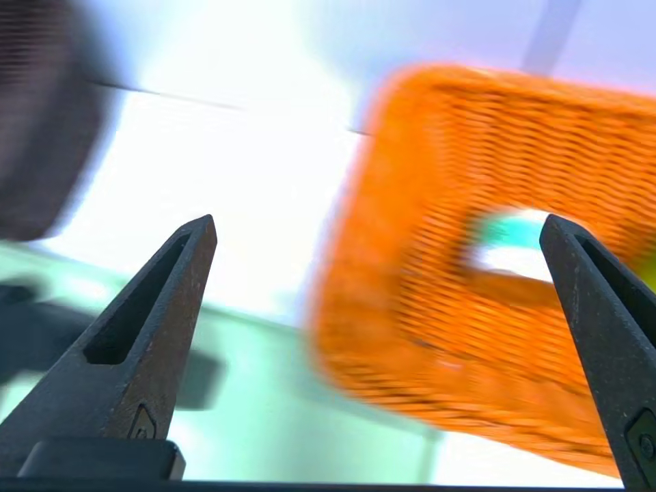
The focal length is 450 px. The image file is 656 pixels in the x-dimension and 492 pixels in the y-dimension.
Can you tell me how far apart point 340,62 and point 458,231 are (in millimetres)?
144

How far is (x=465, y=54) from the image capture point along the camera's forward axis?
272 mm

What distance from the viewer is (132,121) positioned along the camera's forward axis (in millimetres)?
405

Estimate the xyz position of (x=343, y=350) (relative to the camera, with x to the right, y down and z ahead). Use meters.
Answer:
(0.007, 0.049, 0.208)

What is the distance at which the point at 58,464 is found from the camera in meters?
0.061

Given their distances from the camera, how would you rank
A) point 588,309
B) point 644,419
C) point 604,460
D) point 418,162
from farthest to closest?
point 418,162 > point 604,460 > point 588,309 > point 644,419

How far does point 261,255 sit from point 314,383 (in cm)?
10.3

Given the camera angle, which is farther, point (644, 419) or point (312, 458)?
point (312, 458)

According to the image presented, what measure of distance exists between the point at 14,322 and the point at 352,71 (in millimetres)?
289

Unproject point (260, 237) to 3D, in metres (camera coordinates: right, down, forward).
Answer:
(-0.051, -0.006, 0.341)

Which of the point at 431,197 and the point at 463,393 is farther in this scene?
the point at 431,197

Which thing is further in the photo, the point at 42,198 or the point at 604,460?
the point at 42,198

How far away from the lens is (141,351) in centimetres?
8.2

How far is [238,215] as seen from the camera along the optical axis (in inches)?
13.87

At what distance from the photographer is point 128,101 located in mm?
415

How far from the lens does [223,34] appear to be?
325 millimetres

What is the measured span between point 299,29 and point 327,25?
21mm

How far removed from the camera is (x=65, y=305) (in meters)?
0.330

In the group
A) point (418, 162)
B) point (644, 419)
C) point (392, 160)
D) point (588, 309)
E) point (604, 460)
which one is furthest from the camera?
point (418, 162)

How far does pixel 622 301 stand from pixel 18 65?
47.2 centimetres

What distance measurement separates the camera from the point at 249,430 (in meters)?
0.281

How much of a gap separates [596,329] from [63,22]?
13.95 inches

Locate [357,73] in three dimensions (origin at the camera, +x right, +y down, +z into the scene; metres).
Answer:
(0.021, -0.122, 0.317)
